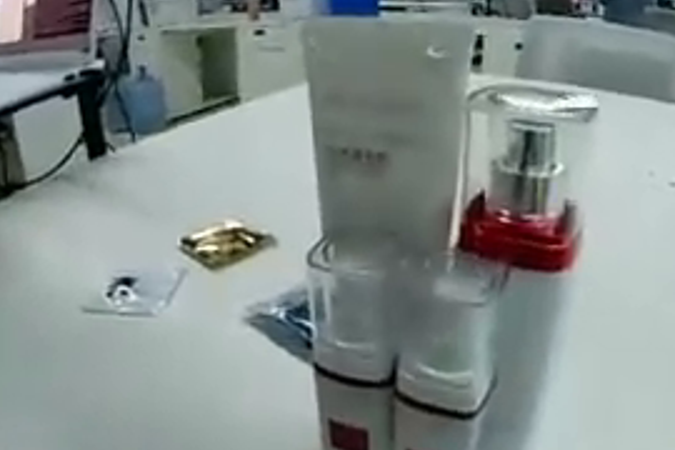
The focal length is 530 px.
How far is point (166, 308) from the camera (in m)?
0.339
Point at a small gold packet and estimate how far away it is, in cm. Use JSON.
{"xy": [218, 243], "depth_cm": 42.1}
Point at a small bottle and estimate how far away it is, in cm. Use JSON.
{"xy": [453, 291], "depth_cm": 14.3}
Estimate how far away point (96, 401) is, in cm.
25.7
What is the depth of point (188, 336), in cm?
31.4
